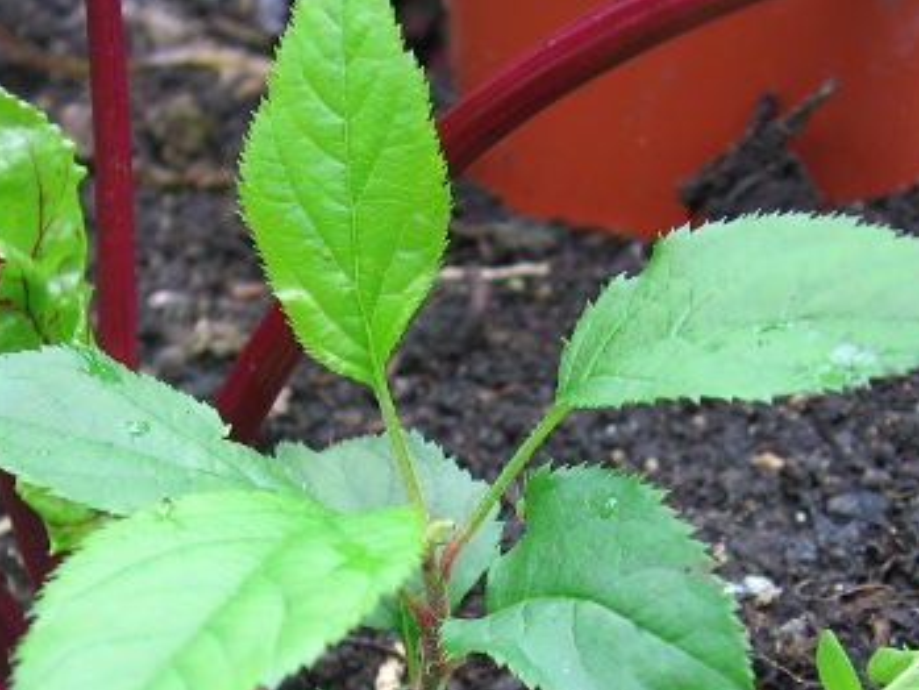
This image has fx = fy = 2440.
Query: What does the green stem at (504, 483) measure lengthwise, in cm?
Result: About 2.2 cm.
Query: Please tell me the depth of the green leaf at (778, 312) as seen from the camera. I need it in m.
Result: About 0.259 m.
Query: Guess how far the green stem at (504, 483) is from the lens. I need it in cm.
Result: About 27.4 cm.
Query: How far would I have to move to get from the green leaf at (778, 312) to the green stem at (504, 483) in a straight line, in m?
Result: About 0.036 m.
